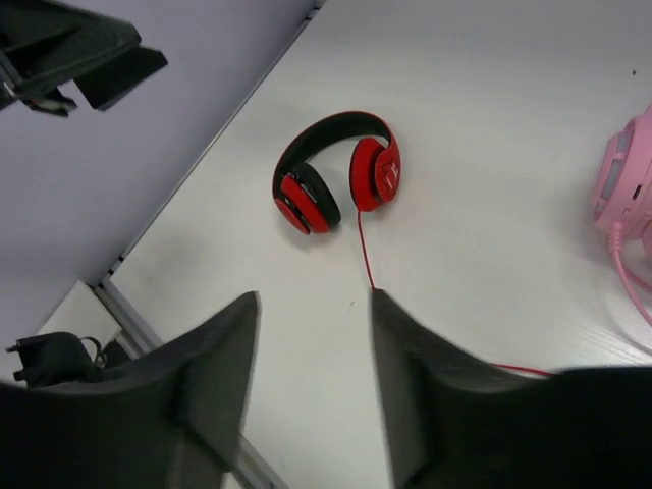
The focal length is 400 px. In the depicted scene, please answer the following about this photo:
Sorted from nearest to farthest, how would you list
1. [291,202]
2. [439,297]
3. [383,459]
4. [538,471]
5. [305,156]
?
[538,471] < [383,459] < [439,297] < [291,202] < [305,156]

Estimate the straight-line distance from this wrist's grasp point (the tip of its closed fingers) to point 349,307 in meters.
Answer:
0.31

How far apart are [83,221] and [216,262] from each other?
0.28 m

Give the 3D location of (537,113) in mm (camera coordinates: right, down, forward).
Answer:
(242, -155, 461)

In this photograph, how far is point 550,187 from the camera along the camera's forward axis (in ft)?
1.36

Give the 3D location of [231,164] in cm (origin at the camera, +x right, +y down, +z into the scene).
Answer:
(-16.2, -14.0, 67.8)

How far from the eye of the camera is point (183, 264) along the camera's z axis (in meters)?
0.62

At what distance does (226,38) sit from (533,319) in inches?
27.51

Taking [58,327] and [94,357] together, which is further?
[58,327]

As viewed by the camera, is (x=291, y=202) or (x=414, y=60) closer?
(x=291, y=202)

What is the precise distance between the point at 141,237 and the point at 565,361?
25.97 inches

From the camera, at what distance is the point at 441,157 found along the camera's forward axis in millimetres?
493

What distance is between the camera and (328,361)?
0.44 m

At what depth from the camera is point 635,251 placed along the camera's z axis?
1.148ft

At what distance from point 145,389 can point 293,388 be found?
40.2cm

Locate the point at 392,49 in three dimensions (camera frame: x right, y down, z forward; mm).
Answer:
(101, -310, 627)

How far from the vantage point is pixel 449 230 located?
0.44 m

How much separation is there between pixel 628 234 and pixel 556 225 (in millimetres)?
79

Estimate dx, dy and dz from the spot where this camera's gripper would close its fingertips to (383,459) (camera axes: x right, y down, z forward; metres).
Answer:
(0.056, 0.177, 0.219)

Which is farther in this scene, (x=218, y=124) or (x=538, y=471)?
(x=218, y=124)

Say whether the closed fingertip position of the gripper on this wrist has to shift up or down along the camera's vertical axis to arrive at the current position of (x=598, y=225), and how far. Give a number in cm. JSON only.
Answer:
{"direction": "up", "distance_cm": 3.8}

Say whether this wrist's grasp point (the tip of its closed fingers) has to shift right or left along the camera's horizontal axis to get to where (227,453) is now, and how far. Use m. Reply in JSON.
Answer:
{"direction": "left", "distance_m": 0.020}

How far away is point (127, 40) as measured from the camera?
27.4 cm

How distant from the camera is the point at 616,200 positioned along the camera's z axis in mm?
308

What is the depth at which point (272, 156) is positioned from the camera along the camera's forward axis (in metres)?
0.64

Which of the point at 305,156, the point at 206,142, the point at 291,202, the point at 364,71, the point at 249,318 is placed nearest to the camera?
the point at 249,318

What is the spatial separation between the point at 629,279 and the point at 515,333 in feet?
0.34
